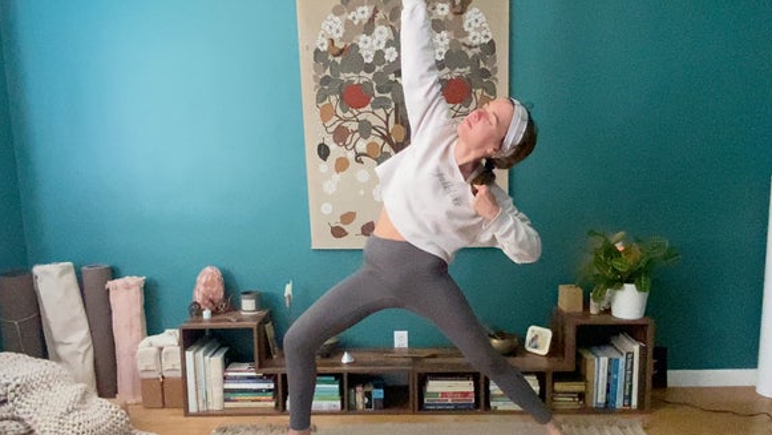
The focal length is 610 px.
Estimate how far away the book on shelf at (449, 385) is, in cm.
288.5
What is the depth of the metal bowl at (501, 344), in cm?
295.5
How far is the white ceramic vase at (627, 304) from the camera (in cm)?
281.2
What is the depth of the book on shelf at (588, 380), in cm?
287.5
